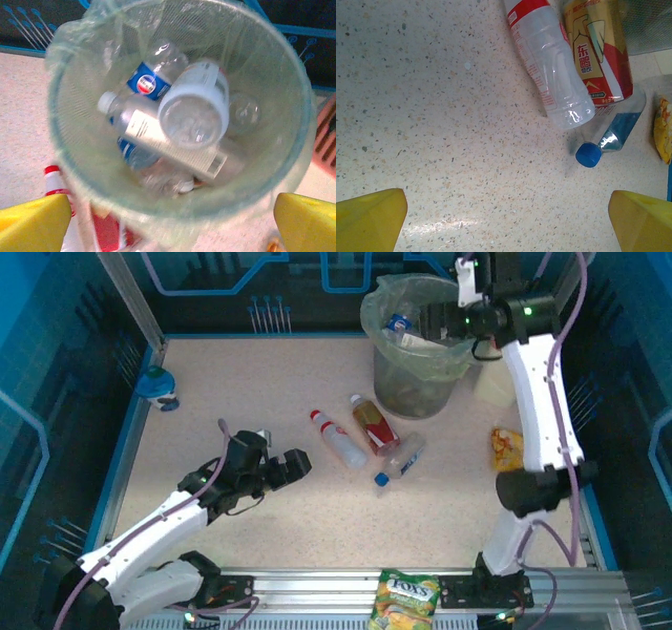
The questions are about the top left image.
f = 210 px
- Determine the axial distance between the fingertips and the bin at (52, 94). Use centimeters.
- 13.5 cm
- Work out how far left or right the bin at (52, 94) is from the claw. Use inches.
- Left: 4.8 in
